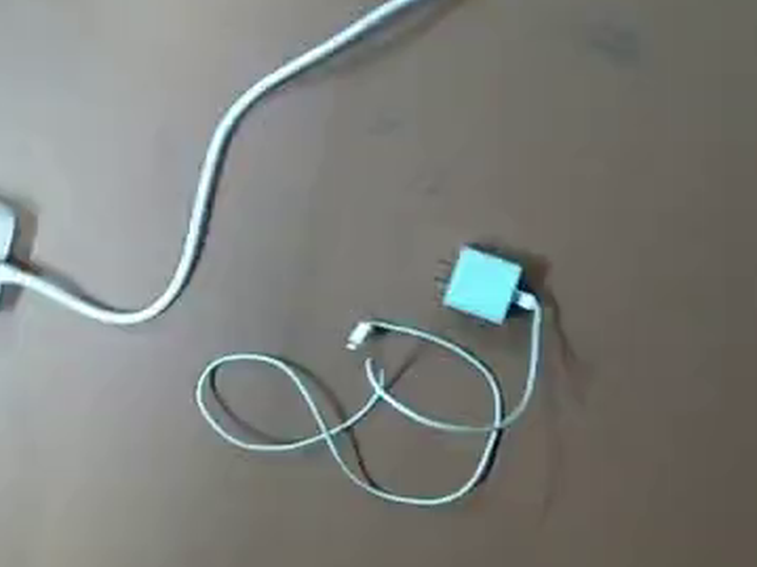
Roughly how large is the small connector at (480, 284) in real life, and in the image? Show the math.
Physical size ≈ 4.9 cm
Opposite edges: (452, 274), (519, 299)
Apparent size = √((519 − 452)² + (299 − 274)²) = 72 px
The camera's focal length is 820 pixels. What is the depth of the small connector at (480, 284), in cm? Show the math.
Depth = focal length × physical size / apparent size = 820 × 4.9 / 72 = 55.8 cm
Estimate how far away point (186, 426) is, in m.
0.620
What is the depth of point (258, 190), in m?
0.579
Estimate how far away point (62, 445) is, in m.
0.630
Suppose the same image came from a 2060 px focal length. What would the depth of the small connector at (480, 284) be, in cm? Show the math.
Depth = focal length × physical size / apparent size = 2060 × 4.9 / 72 = 140.2 cm
